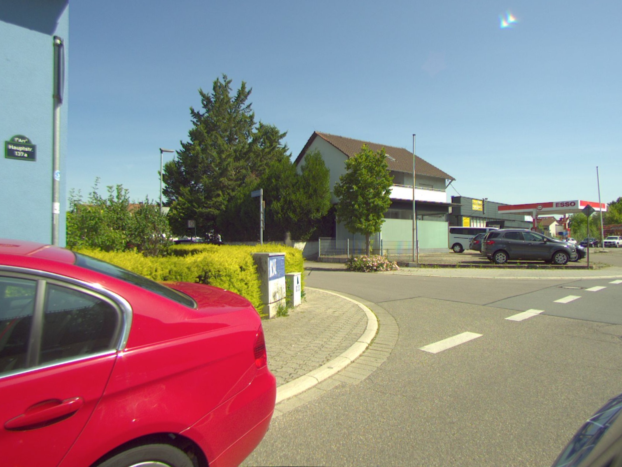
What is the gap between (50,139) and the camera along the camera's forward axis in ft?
19.9

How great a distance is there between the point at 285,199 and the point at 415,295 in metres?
18.6

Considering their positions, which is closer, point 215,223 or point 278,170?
point 278,170

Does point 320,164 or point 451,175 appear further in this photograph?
point 451,175

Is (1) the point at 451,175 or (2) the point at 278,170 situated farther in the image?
(1) the point at 451,175

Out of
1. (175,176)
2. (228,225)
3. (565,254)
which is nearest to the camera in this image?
(565,254)

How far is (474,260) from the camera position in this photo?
20.4m

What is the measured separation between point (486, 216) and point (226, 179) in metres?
36.3

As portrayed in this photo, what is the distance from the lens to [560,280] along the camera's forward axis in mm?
13408

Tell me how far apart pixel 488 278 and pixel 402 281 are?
371 centimetres

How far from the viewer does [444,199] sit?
29971mm

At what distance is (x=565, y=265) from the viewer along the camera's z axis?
18303 mm

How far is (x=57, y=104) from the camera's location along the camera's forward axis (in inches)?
138

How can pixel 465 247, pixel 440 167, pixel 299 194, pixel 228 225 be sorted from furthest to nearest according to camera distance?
pixel 440 167, pixel 228 225, pixel 465 247, pixel 299 194

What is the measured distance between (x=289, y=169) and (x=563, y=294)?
66.8 ft

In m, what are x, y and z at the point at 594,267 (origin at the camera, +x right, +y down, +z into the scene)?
(12.57, 1.44, 17.97)

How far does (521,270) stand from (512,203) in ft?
101

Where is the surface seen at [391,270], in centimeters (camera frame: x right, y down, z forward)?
(360, 159, 1768)

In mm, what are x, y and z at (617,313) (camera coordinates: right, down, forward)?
(5913, 1475, 7843)

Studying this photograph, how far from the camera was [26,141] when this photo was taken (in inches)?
230

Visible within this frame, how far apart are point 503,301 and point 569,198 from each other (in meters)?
37.7

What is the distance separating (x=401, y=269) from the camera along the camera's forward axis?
17.9 m

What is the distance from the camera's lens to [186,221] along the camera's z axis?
33536 mm
